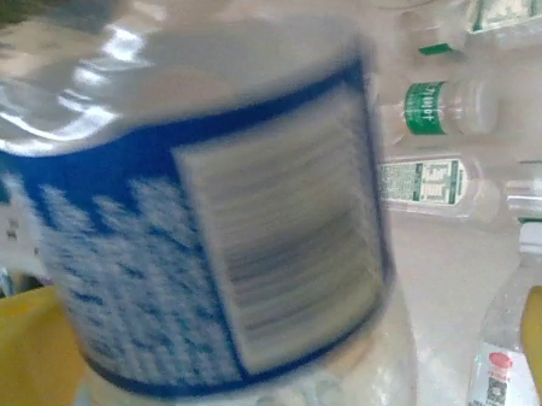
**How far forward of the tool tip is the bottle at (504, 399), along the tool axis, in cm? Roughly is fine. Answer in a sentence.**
The forward offset of the bottle at (504, 399) from the gripper's fingertips along the tool axis is 9 cm.

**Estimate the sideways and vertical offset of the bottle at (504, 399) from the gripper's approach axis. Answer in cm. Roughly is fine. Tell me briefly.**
Move 10 cm to the right and 16 cm down.

